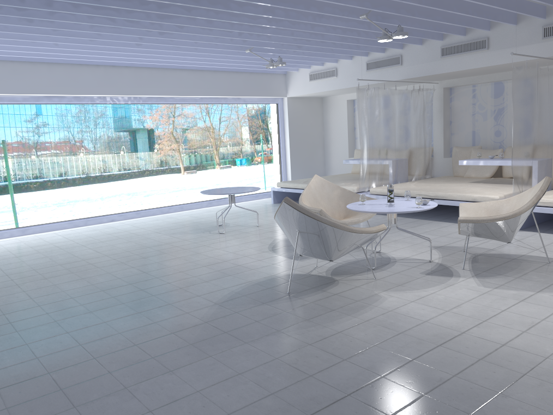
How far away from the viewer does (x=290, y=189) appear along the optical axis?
334 inches

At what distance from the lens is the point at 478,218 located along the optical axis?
3.97 meters

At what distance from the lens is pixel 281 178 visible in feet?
33.1

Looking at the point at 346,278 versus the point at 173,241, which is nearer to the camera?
the point at 346,278

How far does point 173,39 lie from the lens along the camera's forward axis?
586 centimetres

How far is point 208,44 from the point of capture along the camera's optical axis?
656 cm

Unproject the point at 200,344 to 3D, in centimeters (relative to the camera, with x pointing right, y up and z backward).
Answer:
(-46, -83, -293)

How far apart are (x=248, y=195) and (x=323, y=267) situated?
5231 mm

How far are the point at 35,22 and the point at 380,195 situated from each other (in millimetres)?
4796

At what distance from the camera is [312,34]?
6.33 meters

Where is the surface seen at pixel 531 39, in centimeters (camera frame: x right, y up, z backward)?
(319, 210, -605)

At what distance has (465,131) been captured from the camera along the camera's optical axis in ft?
26.8

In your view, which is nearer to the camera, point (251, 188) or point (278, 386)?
point (278, 386)

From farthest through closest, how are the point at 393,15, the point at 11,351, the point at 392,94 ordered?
the point at 392,94 > the point at 393,15 > the point at 11,351

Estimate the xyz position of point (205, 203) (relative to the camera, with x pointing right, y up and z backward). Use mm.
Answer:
(-1315, 65, -8935)

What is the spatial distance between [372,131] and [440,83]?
1.88m

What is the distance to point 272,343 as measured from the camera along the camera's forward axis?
114 inches

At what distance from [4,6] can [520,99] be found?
5.36 m

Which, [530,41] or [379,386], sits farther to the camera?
[530,41]

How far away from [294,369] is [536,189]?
9.49ft

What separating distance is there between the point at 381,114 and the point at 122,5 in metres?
4.18

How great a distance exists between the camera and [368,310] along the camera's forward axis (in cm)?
332

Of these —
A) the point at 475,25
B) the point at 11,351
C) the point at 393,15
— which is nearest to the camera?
the point at 11,351
